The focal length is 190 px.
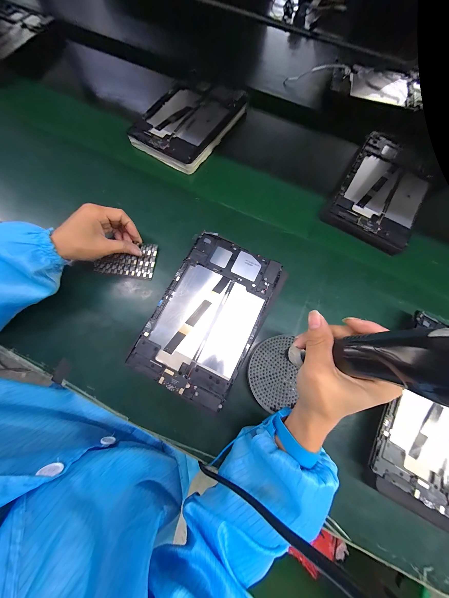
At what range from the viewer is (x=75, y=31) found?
1.663ft

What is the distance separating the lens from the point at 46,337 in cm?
30.0

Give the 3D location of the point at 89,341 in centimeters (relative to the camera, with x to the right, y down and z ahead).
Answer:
(-21.0, 6.7, 29.7)

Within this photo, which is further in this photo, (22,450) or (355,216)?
(355,216)

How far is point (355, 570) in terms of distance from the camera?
0.396m

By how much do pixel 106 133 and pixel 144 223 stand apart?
0.758 feet

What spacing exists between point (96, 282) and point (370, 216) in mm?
503

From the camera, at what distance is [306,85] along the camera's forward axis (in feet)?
1.613

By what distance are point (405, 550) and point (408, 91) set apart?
85.9 cm

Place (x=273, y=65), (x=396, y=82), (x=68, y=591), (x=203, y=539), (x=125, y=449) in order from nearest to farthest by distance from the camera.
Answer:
(x=68, y=591), (x=203, y=539), (x=125, y=449), (x=396, y=82), (x=273, y=65)

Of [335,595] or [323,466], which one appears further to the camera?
[335,595]

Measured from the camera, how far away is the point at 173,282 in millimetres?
298

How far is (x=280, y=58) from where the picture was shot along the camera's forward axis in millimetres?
639

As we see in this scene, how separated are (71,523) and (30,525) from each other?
0.031 m

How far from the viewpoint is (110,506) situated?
0.210m

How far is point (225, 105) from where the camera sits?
412 millimetres

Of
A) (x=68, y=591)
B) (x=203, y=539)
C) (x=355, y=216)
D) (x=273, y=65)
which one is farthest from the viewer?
(x=273, y=65)

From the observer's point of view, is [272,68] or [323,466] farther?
[272,68]

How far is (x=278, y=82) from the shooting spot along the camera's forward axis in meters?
0.656

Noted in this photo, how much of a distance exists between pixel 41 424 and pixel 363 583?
0.656 m

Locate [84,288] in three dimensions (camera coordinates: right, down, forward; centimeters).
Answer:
(-23.5, -1.8, 31.8)

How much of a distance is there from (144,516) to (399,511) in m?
0.320

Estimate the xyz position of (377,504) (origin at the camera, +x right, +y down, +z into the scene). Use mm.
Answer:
(200, 271, 249)
